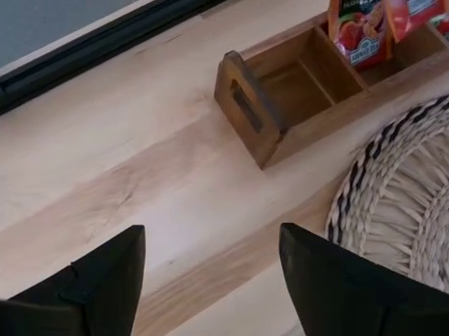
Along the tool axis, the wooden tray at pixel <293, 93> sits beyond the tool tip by 7.3 in.
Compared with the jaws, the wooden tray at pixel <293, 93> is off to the right.
